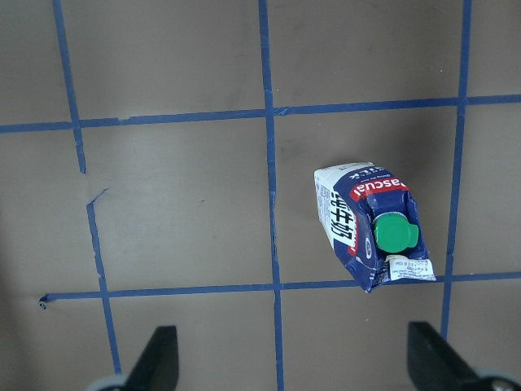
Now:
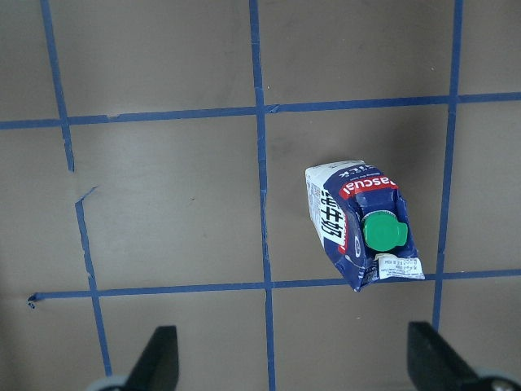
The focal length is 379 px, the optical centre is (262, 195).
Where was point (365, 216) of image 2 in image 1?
[375, 217]
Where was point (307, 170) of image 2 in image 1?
[316, 172]
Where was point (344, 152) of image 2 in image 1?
[353, 154]
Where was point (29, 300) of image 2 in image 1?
[41, 300]
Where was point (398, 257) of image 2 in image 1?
[409, 258]
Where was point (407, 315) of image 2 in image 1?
[416, 317]
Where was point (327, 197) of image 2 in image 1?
[337, 199]
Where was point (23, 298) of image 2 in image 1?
[34, 299]
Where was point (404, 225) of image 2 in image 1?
[415, 226]
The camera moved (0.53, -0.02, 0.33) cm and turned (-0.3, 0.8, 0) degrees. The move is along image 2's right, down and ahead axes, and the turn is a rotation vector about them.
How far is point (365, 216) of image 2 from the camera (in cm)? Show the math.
Match in image 1: (375, 217)
Lens distortion: small
Corrected for the turn = (375, 217) rotated by (0.3, -0.8, 0) degrees = (369, 215)
Shift in x = 369 - 365 = 4 px, too small to triangulate
Estimated depth ≈ 31.5 cm
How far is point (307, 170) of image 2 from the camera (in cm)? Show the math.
Match in image 1: (316, 172)
Lens distortion: small
Corrected for the turn = (316, 172) rotated by (0.3, -0.8, 0) degrees = (311, 170)
Shift in x = 311 - 307 = 4 px, too small to triangulate
Estimated depth ≈ 48.3 cm
